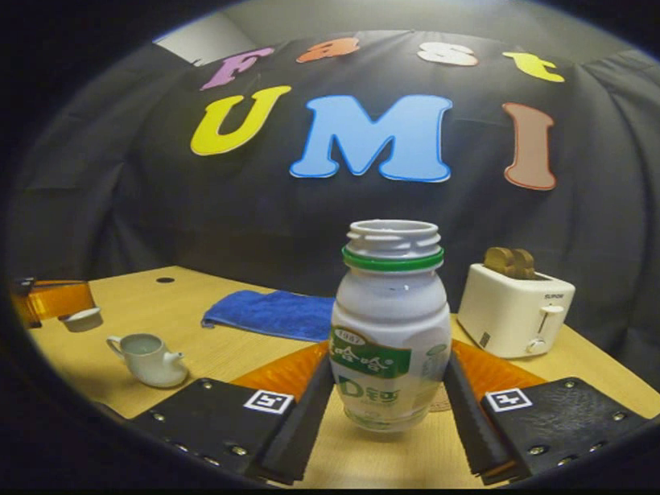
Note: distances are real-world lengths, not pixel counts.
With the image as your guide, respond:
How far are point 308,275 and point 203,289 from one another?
0.283 meters

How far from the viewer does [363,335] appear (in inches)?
3.87

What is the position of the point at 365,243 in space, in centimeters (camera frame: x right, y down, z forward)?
(1.3, -0.2, 9.8)

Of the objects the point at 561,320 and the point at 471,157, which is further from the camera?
the point at 471,157

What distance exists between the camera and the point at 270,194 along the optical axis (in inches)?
24.97

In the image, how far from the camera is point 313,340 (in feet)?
1.289

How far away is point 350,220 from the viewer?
0.582m

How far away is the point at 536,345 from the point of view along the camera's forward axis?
266 mm

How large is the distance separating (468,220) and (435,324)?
0.501 m

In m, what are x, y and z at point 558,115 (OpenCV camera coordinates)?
(0.568, -0.420, 0.409)

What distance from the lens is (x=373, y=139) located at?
1.795ft

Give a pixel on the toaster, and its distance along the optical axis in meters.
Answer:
[513, 311], 0.282 meters

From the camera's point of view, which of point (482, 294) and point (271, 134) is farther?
point (271, 134)

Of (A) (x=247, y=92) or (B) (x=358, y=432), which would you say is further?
(A) (x=247, y=92)

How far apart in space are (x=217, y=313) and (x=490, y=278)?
465 mm

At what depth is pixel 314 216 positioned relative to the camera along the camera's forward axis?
0.605 metres

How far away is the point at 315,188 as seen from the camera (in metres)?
0.596

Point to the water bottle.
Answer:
(389, 325)

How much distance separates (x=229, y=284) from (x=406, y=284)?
67.0 cm

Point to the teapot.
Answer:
(148, 359)
